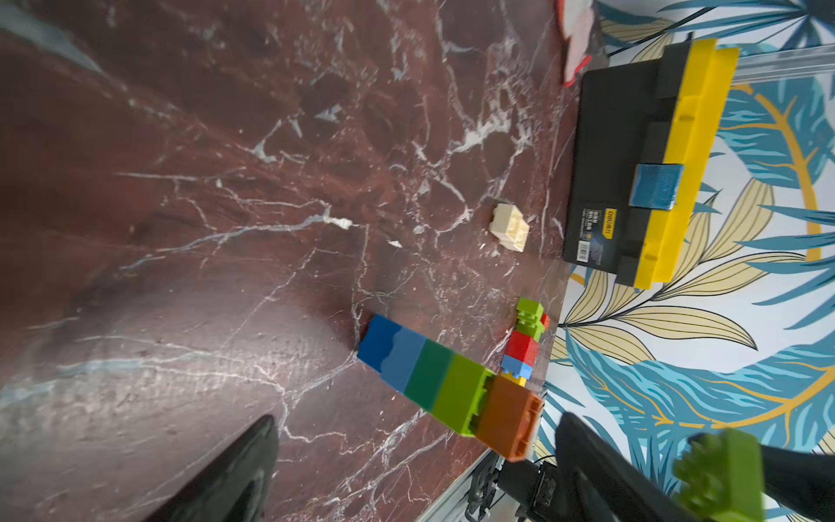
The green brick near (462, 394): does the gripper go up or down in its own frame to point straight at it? down
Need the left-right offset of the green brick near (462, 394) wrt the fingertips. 0.9 inches to the right
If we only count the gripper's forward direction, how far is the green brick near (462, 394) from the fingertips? around 1.5 inches
